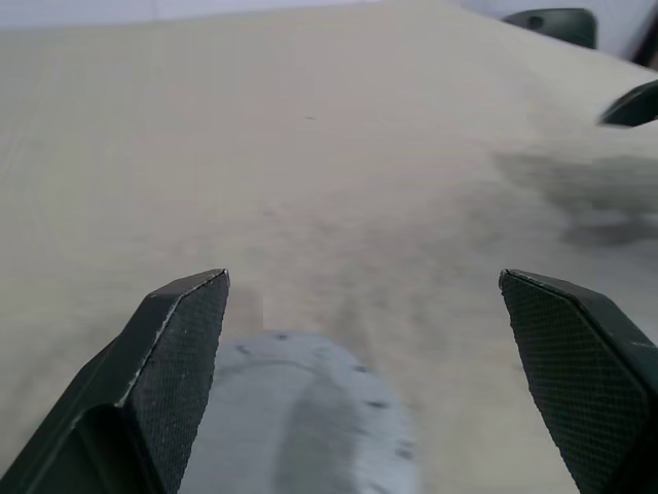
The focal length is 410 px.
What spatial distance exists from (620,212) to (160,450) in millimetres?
341

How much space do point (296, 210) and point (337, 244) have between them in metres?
0.041

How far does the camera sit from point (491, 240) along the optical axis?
0.258 m

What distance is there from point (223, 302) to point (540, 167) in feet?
1.040

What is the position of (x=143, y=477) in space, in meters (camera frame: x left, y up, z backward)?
(0.029, -0.035, -0.061)

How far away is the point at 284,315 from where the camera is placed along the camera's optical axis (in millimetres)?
200

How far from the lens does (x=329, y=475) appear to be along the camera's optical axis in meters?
0.125

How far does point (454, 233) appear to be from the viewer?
0.259 meters

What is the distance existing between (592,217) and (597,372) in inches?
10.48

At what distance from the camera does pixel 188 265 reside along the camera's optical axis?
0.729 feet

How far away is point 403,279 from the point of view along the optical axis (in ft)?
0.736

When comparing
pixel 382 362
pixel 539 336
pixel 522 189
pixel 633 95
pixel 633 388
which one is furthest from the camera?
pixel 522 189

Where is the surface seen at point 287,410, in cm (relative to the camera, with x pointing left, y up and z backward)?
(1.5, -5.6, -13.9)

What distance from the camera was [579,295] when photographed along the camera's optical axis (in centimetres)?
7.7

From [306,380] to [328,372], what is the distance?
0.035ft

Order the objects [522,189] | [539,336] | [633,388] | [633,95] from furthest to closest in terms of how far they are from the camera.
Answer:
[522,189] > [633,95] > [539,336] > [633,388]

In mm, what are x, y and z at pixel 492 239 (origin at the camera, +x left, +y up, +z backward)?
(-105, 7, -258)

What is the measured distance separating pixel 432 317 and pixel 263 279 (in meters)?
0.091

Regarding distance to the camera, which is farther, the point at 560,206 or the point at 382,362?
the point at 560,206

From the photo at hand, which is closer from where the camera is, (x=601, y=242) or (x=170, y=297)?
(x=170, y=297)

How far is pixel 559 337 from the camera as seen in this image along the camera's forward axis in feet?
0.258

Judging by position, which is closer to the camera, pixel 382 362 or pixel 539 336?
pixel 539 336

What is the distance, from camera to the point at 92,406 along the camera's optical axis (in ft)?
0.182
